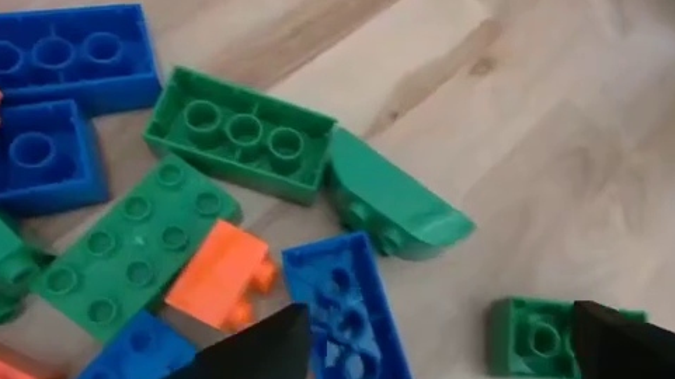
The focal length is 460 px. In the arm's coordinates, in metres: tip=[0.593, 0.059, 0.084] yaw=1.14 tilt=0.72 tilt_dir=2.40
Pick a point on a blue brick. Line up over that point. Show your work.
Blue brick: at (358, 360)
Going straight down, the gripper lands at: (384, 339)
Gap right in the image ≈ -0.008 m
Gap up in the image ≈ -0.007 m
Image right, in the arm's axes = (cos(yaw), sin(yaw)) = (cos(1.14), sin(1.14)) = (0.418, 0.909)
Image up, in the arm's axes = (-sin(yaw), cos(yaw)) = (-0.909, 0.418)
Move = gap right × image right + gap up × image up = -0.008 × (0.418, 0.909) + (-0.007) × (-0.909, 0.418) = (0.003, -0.010) m
New position = tip + move = (0.593, 0.059) + (0.003, -0.010) = (0.596, 0.049) m
Distance to move = √(0.003² + (-0.010)²) = 0.010 m
Lined up already (within 0.02 m)? 0.010 < 0.02, so yes
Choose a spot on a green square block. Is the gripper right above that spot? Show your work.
Green square block: at (251, 139)
Going straight down, the gripper lands at: (384, 339)
Gap right in the image ≈ -0.052 m
Gap up in the image ≈ 0.075 m
Image right, in the arm's axes = (cos(yaw), sin(yaw)) = (cos(1.14), sin(1.14)) = (0.418, 0.909)
Image up, in the arm's axes = (-sin(yaw), cos(yaw)) = (-0.909, 0.418)
Move = gap right × image right + gap up × image up = -0.052 × (0.418, 0.909) + 0.075 × (-0.909, 0.418) = (-0.090, -0.016) m
New position = tip + move = (0.593, 0.059) + (-0.090, -0.016) = (0.503, 0.043) m
Distance to move = √((-0.090)² + (-0.016)²) = 0.091 m
Lined up (within 0.02 m)? 0.091 ≥ 0.02, so no
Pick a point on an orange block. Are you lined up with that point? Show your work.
Orange block: at (230, 267)
Going straight down, the gripper lands at: (384, 339)
Gap right in the image ≈ -0.053 m
Gap up in the image ≈ 0.021 m
Image right, in the arm's axes = (cos(yaw), sin(yaw)) = (cos(1.14), sin(1.14)) = (0.418, 0.909)
Image up, in the arm's axes = (-sin(yaw), cos(yaw)) = (-0.909, 0.418)
Move = gap right × image right + gap up × image up = -0.053 × (0.418, 0.909) + 0.021 × (-0.909, 0.418) = (-0.041, -0.039) m
New position = tip + move = (0.593, 0.059) + (-0.041, -0.039) = (0.552, 0.020) m
Distance to move = √((-0.041)² + (-0.039)²) = 0.057 m
Lined up (within 0.02 m)? 0.057 ≥ 0.02, so no
